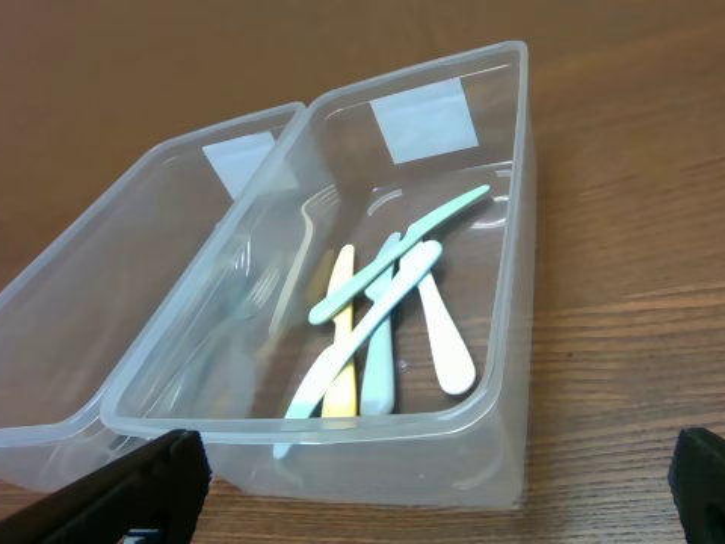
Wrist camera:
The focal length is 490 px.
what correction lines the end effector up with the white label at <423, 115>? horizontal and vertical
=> Left 11 millimeters; up 18 millimeters
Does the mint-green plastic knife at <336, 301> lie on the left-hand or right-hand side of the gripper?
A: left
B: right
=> A: left
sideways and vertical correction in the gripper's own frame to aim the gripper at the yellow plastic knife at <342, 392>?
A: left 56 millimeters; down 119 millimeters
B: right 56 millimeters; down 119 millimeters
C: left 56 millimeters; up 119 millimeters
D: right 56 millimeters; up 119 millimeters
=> A: left 56 millimeters; down 119 millimeters
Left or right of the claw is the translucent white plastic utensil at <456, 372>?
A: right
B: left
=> A: right
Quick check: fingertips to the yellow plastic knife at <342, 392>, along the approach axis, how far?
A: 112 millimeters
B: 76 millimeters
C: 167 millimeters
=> C: 167 millimeters
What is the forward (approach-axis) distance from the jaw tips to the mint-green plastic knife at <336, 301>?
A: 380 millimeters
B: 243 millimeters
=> B: 243 millimeters
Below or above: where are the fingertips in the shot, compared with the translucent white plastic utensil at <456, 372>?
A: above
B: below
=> B: below
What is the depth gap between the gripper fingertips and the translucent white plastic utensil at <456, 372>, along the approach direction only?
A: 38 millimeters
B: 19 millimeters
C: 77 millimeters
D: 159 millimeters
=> D: 159 millimeters
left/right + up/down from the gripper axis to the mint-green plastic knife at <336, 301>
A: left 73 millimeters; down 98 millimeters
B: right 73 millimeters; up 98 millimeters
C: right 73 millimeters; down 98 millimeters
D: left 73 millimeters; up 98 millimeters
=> A: left 73 millimeters; down 98 millimeters
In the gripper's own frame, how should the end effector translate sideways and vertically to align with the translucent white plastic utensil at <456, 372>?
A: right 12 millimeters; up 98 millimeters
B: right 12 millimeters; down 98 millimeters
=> B: right 12 millimeters; down 98 millimeters
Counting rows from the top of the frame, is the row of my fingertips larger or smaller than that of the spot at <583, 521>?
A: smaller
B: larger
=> A: smaller
